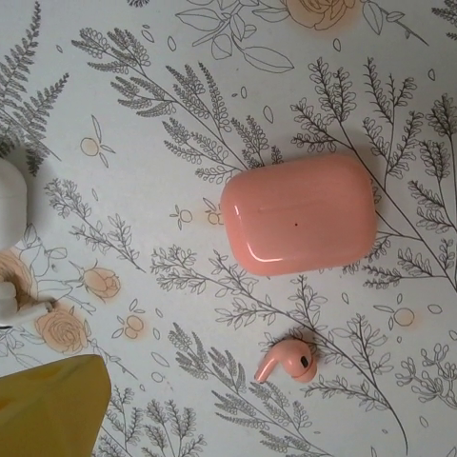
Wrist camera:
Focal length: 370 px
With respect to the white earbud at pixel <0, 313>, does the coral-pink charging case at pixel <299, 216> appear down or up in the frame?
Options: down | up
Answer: up
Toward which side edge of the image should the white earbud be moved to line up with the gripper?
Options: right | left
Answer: right
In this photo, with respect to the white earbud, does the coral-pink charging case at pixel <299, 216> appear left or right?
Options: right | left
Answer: right
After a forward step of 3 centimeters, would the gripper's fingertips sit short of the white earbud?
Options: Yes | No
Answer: Yes
